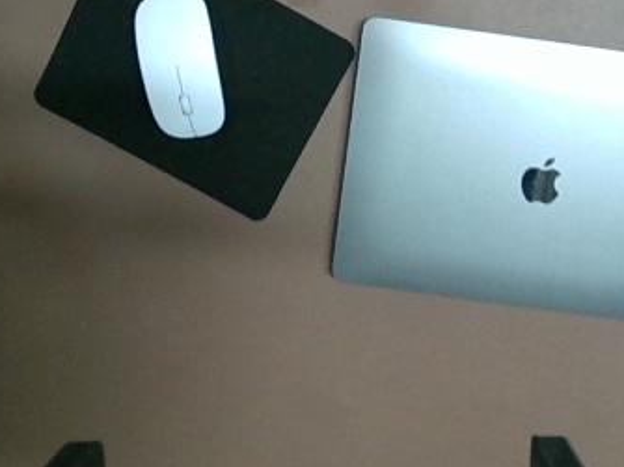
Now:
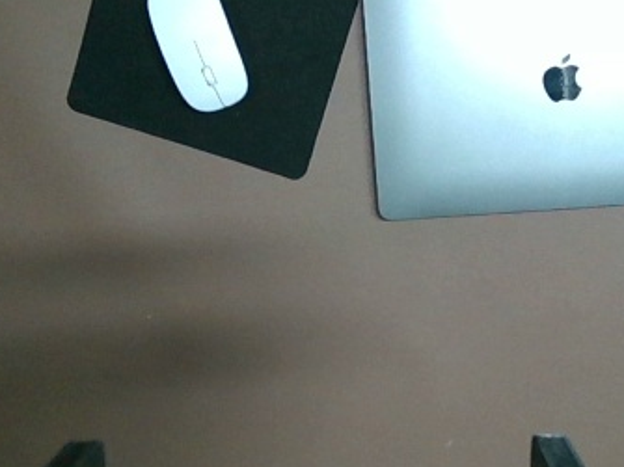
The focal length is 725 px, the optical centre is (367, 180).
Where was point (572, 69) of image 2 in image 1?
[553, 174]
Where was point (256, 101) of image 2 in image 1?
[229, 136]
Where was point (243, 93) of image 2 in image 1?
[217, 127]
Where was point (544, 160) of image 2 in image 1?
[505, 255]
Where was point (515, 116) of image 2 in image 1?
[485, 206]
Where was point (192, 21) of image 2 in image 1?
[178, 44]
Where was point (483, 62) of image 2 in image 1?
[466, 146]
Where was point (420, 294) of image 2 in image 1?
[355, 355]
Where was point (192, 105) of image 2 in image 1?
[163, 128]
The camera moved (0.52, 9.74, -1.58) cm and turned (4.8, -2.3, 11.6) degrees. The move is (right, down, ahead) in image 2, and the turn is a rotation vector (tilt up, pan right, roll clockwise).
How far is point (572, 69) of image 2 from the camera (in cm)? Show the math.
Same point in image 1: (553, 174)
Lens distortion: small
Corrected for the turn = (553, 174) rotated by (-4.8, 2.3, -11.6) degrees = (585, 194)
Parallax in y = 194 - 69 = 125 px
Pixels from centre = 194 - 180 = 14 px
Depth = (focal length * move down - pixels from centre * move ahead) / parallax = (725 * 9.74 - 14 * (-1.58)) / 125 = (7061.5 - (-22.12)) / 125 = 7083.62 / 125 = 56.7 cm
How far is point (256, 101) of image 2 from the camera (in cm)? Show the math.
Same point in image 1: (229, 136)
Lens distortion: small
Corrected for the turn = (229, 136) rotated by (-4.8, 2.3, -11.6) degrees = (259, 222)
Parallax in y = 222 - 101 = 121 px
Pixels from centre = 222 - 180 = 42 px
Depth = (focal length * move down - pixels from centre * move ahead) / parallax = (725 * 9.74 - 42 * (-1.58)) / 121 = (7061.5 - (-66.36)) / 121 = 7127.86 / 121 = 58.9 cm
